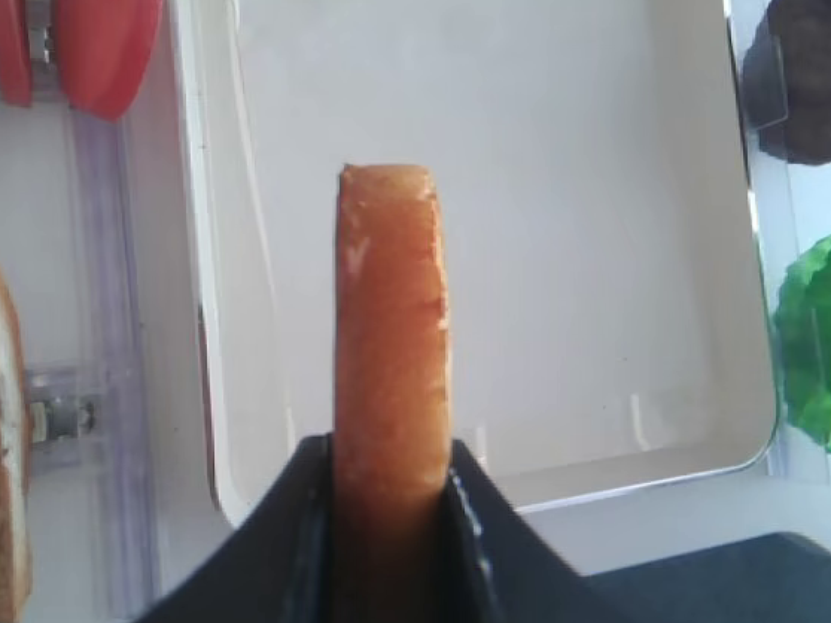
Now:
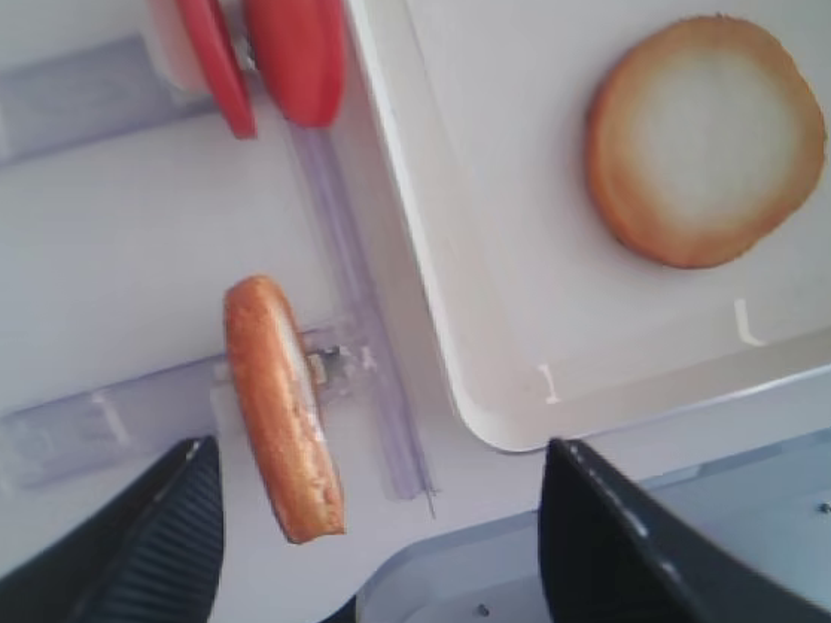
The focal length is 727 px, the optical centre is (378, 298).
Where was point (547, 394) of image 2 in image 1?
hidden
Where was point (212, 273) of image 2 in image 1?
out of view
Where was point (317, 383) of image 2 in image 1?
[34, 441]
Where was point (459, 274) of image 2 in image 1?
[244, 338]
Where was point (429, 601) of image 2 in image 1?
out of view
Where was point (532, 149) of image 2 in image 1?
hidden
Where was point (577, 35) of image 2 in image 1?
[400, 124]
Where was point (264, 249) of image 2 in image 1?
[6, 258]
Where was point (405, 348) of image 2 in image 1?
[163, 413]
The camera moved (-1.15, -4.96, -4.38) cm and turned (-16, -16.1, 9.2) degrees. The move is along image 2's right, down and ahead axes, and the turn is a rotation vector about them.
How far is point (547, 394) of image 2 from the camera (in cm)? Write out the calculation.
In image 1: hidden, so can't triangulate
Depth ~ 32.3 cm
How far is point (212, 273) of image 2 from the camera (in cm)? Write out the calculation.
In image 1: out of view, so can't triangulate
Depth ~ 30.1 cm
